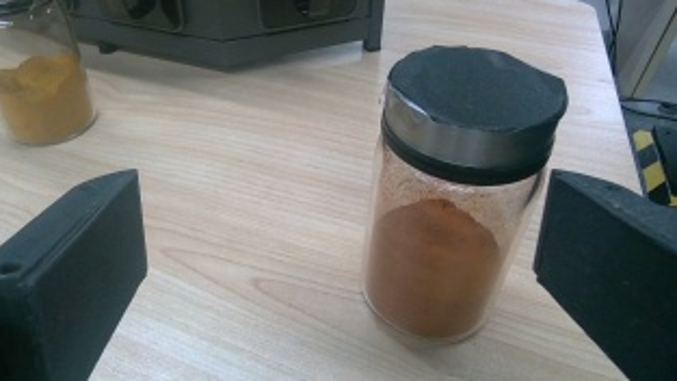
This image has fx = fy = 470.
width of the dark-lidded jar at pixel column 474, row 107: 6 cm
the dark-lidded jar at pixel column 474, row 107 overall length: 12 cm
depth to the dark-lidded jar at pixel column 474, row 107: 15 cm
